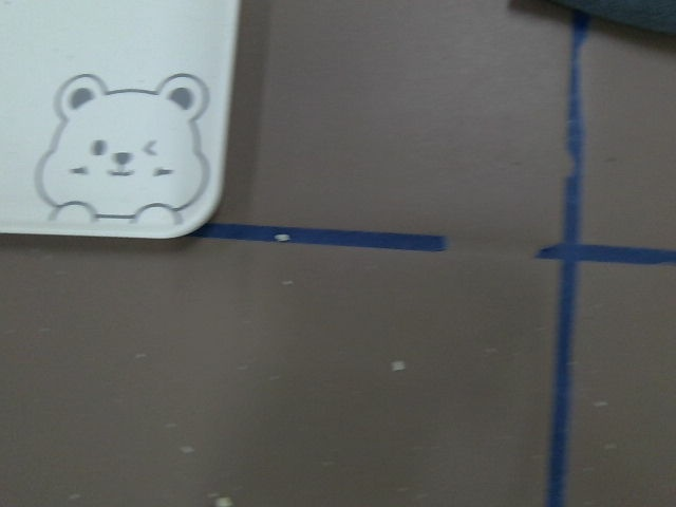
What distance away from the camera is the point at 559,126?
30.0 centimetres

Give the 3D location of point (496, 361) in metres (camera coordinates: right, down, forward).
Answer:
(0.092, 0.064, 0.286)

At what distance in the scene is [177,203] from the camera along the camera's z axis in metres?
0.312

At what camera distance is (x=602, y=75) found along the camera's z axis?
0.990 feet

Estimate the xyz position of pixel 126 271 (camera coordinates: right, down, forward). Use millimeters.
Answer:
(-137, 13, 314)

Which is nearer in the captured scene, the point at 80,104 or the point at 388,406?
the point at 388,406

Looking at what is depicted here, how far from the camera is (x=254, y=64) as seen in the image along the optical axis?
12.72 inches

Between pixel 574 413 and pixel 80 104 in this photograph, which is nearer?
pixel 574 413

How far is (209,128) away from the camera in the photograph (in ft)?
1.036

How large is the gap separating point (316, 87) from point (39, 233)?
0.675 feet

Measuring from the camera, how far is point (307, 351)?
296 millimetres

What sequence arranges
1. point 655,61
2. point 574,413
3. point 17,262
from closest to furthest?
point 574,413, point 655,61, point 17,262

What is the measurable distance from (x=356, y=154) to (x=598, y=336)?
17.9cm

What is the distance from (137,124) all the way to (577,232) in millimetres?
286

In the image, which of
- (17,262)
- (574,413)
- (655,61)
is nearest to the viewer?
(574,413)

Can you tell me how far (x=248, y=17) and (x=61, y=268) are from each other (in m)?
0.207

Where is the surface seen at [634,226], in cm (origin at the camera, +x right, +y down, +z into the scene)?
(17.5, -1.5, 28.9)

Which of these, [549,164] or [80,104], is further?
[80,104]

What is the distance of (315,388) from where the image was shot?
29.3cm

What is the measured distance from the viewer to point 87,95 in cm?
32.9

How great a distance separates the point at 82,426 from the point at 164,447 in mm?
55

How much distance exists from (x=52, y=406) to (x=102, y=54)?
234 mm

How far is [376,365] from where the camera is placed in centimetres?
29.1
